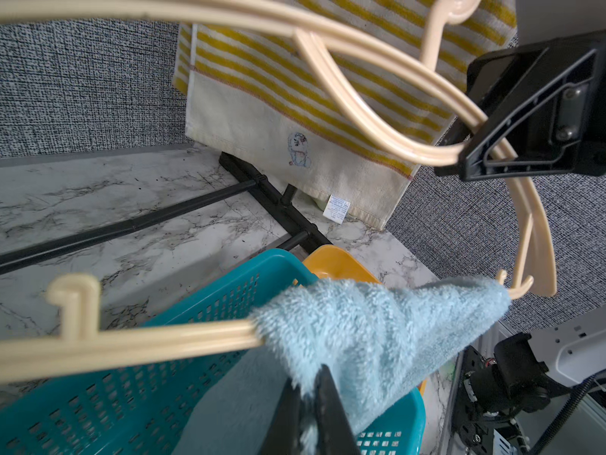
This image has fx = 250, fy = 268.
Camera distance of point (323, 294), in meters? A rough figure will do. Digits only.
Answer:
0.09
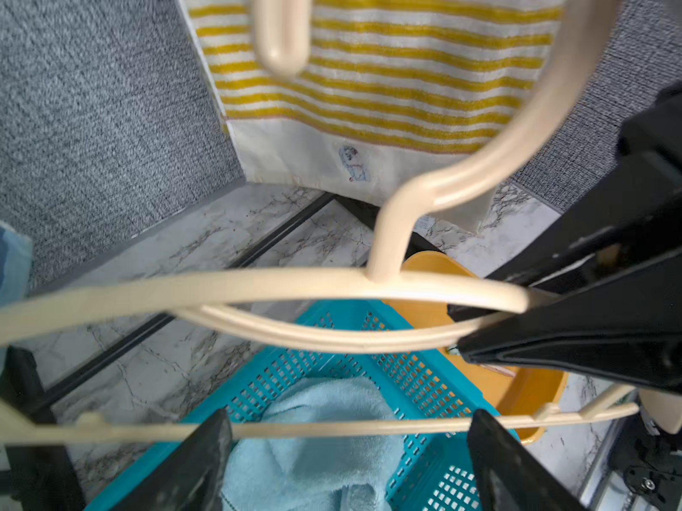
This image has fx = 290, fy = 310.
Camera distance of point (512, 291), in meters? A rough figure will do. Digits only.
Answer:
0.09
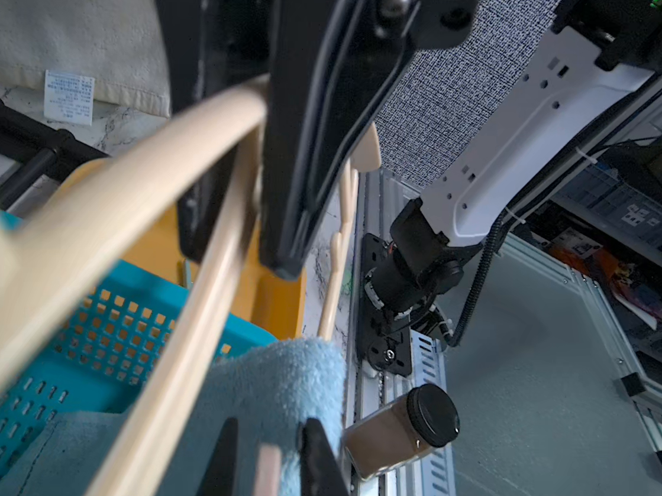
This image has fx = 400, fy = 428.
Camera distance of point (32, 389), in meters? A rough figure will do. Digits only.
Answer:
0.27
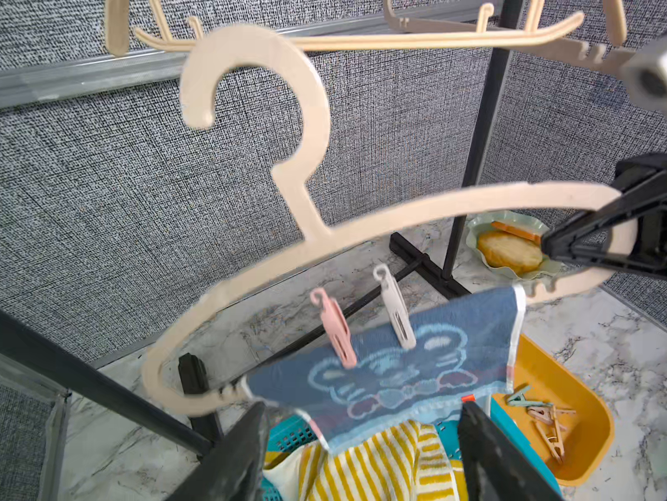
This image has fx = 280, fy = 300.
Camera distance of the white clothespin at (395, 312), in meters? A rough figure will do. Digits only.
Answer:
0.22
